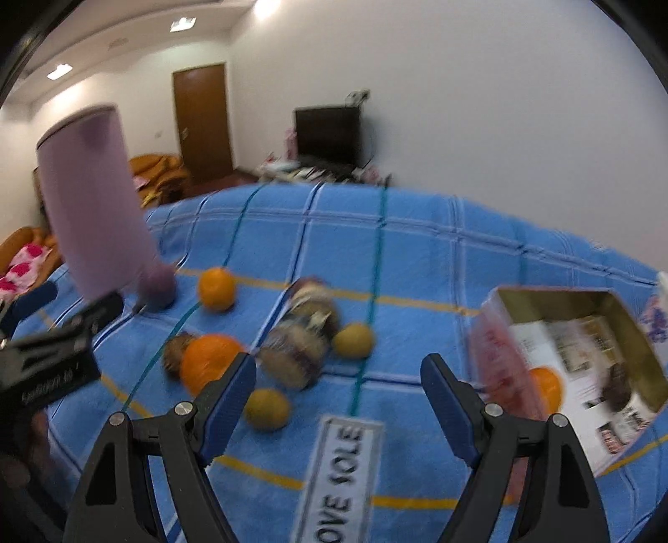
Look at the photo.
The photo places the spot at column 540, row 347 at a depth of 16.7 cm.
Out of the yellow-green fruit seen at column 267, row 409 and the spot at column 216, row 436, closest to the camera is the spot at column 216, row 436.
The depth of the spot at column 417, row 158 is 130.1 cm.
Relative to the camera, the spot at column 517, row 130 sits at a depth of 76.8 cm.
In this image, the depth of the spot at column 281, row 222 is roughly 26.6 cm.
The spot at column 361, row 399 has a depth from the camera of 15.2 cm.
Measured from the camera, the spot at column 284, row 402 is 13.5 cm away.
